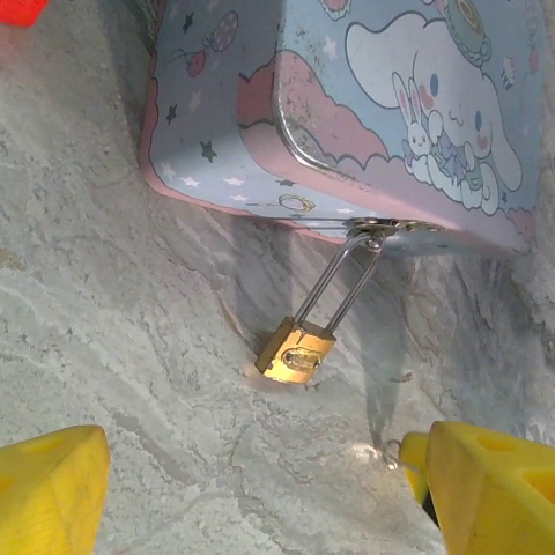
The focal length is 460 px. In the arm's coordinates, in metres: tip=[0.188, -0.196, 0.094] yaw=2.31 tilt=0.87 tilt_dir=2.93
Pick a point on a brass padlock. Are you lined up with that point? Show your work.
Brass padlock: pixel (290, 359)
Spot straight below the gripper: (97, 386)
Error right in the image ≈ 0.074 m
Error up in the image ≈ 0.003 m
Image right, in the arm's axes = (cos(yaw), sin(yaw)) = (cos(2.31), sin(2.31)) = (-0.674, 0.739)
Image up, in the arm's axes = (-sin(yaw), cos(yaw)) = (-0.739, -0.674)
Move = error right * image right + error up * image up = 0.074 * (-0.674, 0.739) + 0.003 * (-0.739, -0.674) = (-0.052, 0.053) m
Goal = tip + move = (0.188, -0.196) + (-0.052, 0.053) = (0.136, -0.143) m
Distance to move = sqrt((-0.052)^2 + 0.053^2) = 0.074 m
Lined up (within 0.02 m)? 0.074 >= 0.02, so no
